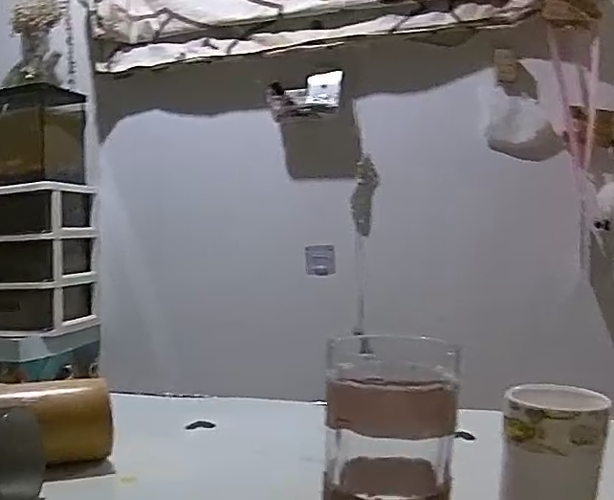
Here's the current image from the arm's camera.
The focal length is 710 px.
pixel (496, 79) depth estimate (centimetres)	130
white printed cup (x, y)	(554, 475)
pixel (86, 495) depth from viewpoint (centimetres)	48
